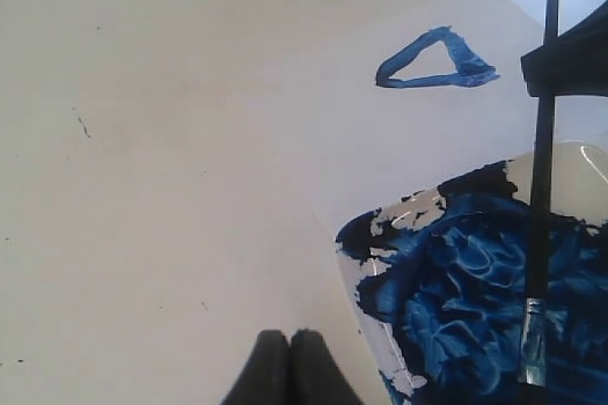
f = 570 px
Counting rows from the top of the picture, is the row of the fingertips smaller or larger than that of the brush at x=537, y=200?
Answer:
larger
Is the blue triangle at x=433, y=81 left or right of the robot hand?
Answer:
right
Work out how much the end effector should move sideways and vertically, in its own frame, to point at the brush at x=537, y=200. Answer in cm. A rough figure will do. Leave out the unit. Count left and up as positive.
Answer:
[-19, -6]
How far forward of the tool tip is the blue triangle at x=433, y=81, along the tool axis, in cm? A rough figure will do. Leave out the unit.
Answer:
42
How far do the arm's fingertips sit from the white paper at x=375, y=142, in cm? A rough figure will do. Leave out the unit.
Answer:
37
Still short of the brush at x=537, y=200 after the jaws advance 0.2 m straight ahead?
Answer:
yes
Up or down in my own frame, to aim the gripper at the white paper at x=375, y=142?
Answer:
down
